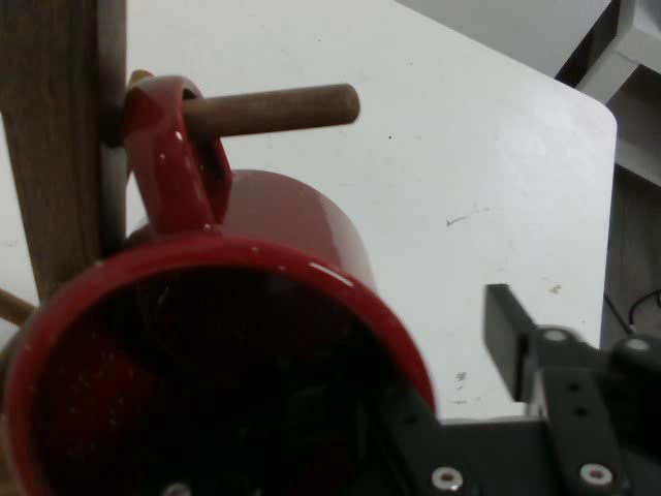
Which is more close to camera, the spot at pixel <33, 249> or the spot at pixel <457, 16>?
spot at pixel <33, 249>

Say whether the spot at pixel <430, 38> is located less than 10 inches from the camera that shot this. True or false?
false

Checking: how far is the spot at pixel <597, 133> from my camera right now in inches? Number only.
26

